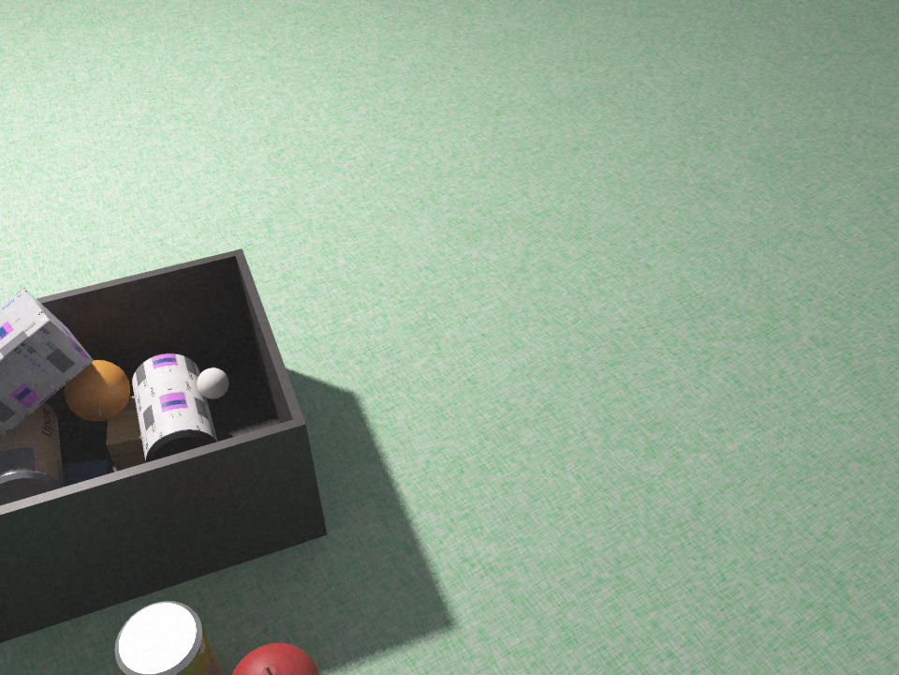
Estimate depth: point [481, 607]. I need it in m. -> around 0.844 m
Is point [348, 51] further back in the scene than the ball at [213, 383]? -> yes
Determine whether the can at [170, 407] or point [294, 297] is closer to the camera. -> the can at [170, 407]
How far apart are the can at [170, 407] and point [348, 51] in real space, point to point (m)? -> around 0.980 m
